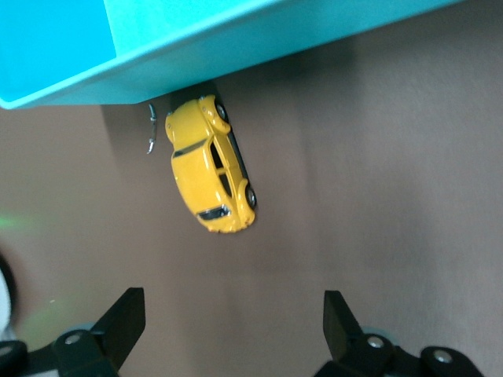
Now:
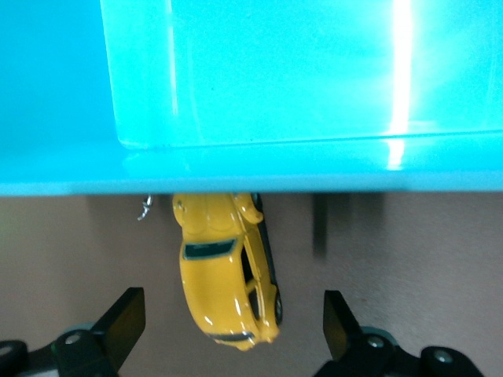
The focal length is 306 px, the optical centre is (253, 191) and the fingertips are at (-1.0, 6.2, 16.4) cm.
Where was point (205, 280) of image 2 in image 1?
[188, 168]
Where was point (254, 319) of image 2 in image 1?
[226, 193]
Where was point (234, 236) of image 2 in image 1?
[205, 137]
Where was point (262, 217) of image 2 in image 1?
[230, 128]
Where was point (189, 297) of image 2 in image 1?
[180, 184]
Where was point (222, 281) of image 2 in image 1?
[199, 167]
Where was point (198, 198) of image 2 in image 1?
[180, 116]
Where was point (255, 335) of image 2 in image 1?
[231, 210]
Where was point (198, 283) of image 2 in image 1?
[184, 171]
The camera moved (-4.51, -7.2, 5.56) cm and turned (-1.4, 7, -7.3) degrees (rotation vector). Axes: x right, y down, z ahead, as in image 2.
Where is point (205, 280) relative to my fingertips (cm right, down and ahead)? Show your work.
Match in image 1: (188, 168)
Lens distortion: small
Corrected for the turn = (188, 168) rotated by (1.4, -7, 7.3) degrees = (152, 149)
Parallax in y = 149 - 280 = -131 px
Pixels from centre = 149 - 191 = -42 px
Depth = (focal length * move down - pixels from centre * move ahead) / parallax = (306 * (-7.2) - (-42) * 5.56) / (-131) = (-2203.2 - (-233.52)) / (-131) = -1969.68 / (-131) = 15.0 cm
Right of the camera = (x - centre x) * depth / focal length = (205 - 253) * 15.0 / 306 = -2.4 cm
Down from the camera = (y - centre y) * depth / focal length = (280 - 191) * 15.0 / 306 = 4.4 cm
Offset = (right, down, depth) - fingertips = (-2.4, 4.4, 15.0) - (-1.0, 6.2, 16.4) = (-1.4, -1.8, -1.4) cm
Would the fingertips close on that exact spot? no
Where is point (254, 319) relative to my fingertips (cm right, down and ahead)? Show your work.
Match in image 1: (226, 193)
Lens distortion: small
Corrected for the turn = (226, 193) rotated by (1.4, -7, 7.3) degrees = (188, 180)
Parallax in y = 180 - 319 = -139 px
Pixels from centre = 180 - 191 = -11 px
Depth = (focal length * move down - pixels from centre * move ahead) / parallax = (306 * (-7.2) - (-11) * 5.56) / (-139) = (-2203.2 - (-61.16)) / (-139) = -2142.04 / (-139) = 15.4 cm
Right of the camera = (x - centre x) * depth / focal length = (254 - 253) * 15.4 / 306 = 0.1 cm
Down from the camera = (y - centre y) * depth / focal length = (319 - 191) * 15.4 / 306 = 6.4 cm
Offset = (right, down, depth) - fingertips = (0.1, 6.4, 15.4) - (-1.0, 6.2, 16.4) = (1.1, 0.2, -1.0) cm
Would the fingertips close on that exact spot? yes
